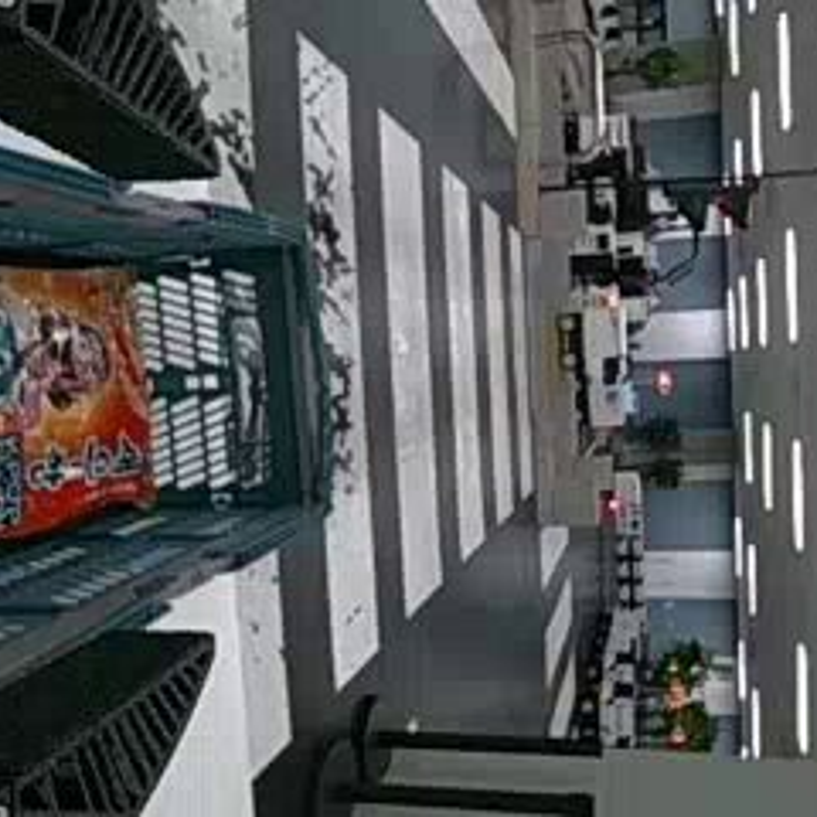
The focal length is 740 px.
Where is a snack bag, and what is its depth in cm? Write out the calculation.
Pixel: (35, 403)
Edges: (25, 269), (48, 530)
Size in pixels = √((48 - 25)² + (530 - 269)²) = 262 px
Actual size ≈ 15.2 cm
Depth = focal length · actual size / size in pixels = 740 · 15.2 / 262 = 42.9 cm
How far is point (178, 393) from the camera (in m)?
0.53
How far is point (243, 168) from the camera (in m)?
2.11
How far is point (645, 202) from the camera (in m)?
10.06
